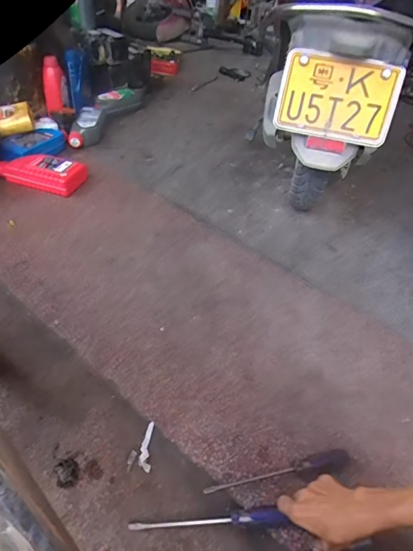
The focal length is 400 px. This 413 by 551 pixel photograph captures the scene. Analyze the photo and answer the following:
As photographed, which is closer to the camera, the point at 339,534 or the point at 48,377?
the point at 339,534

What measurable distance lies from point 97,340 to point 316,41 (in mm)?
738

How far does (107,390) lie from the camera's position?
70.1cm

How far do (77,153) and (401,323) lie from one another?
3.433 ft

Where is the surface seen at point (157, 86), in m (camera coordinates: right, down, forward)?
(-0.217, -0.837, 1.748)

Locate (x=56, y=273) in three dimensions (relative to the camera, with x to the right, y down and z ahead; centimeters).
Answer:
(-33.9, -0.5, 89.1)

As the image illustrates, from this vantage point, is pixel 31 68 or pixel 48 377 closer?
pixel 48 377

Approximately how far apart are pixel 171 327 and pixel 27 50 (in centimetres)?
97.5

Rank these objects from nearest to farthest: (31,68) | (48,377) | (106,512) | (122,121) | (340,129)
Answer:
(106,512) < (48,377) < (340,129) < (31,68) < (122,121)

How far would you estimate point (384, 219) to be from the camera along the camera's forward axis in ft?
3.960

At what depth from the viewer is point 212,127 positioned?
1497 mm

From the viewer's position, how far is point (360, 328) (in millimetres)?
877

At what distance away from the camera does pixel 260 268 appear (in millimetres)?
968

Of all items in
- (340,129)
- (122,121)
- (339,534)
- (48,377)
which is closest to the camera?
(339,534)

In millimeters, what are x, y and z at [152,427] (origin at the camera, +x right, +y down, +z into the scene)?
(-91, 255, 664)

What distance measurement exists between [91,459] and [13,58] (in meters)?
1.141

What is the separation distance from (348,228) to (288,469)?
75.9 centimetres

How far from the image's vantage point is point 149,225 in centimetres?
104.4

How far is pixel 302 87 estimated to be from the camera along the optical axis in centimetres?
80.8

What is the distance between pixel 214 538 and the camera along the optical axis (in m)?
0.566

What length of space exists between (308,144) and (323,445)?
1.982 feet

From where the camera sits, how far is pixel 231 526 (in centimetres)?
57.9

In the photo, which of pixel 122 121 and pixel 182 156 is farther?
pixel 122 121
